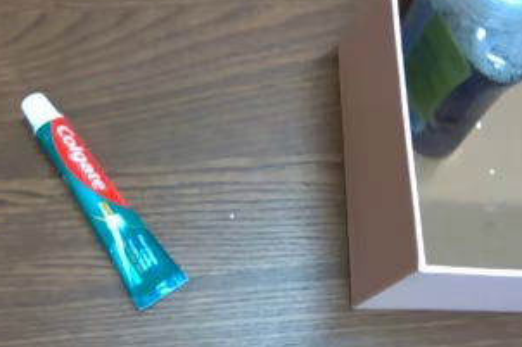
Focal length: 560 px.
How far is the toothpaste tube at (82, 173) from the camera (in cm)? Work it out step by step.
Actual size ≈ 14.7 cm
Edges: (30, 95), (164, 296)
Apparent size = √((164 − 30)² + (296 − 95)²) = 242 px
Depth = focal length × actual size / apparent size = 560 × 14.7 / 242 = 34.0 cm
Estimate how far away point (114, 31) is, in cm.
37.9
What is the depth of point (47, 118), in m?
0.334
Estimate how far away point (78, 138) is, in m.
0.335
